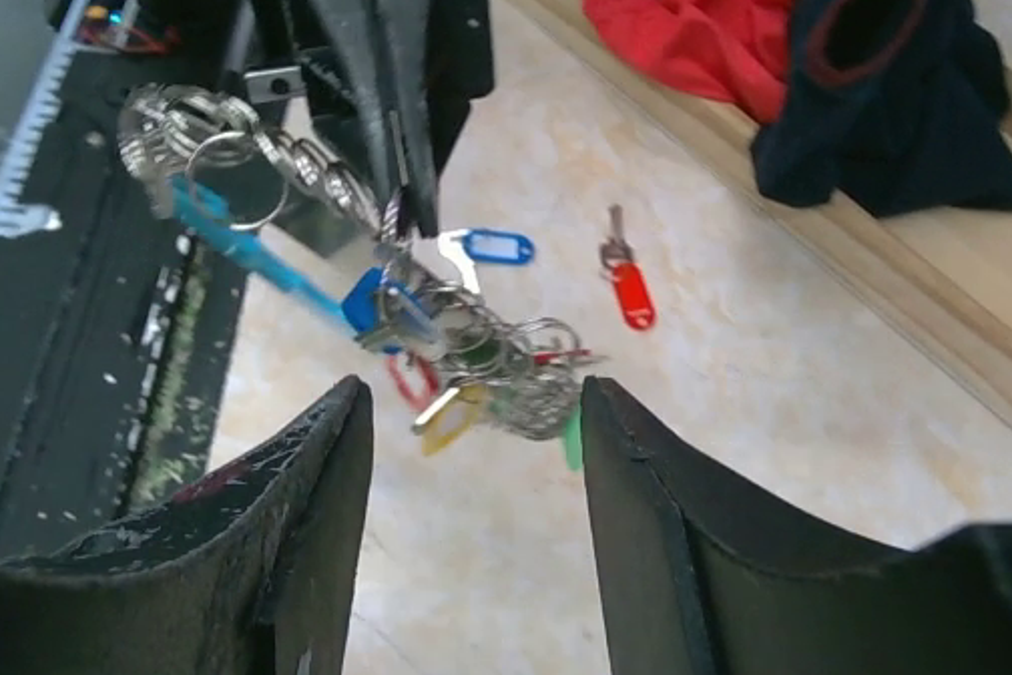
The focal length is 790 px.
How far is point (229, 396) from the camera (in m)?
0.456
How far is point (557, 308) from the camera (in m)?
0.511
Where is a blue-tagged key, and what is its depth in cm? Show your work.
Position in the image: (486, 244)
Edge pixels: (462, 247), (533, 247)
Span in the image = 533 − 462 = 71 px
True span ≈ 4.7 cm
Distance = focal length × true span ÷ span in the image = 790 × 4.7 ÷ 71 = 52.3 cm
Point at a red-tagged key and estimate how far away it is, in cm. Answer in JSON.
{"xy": [615, 254], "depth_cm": 53.3}
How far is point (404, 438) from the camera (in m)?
0.459
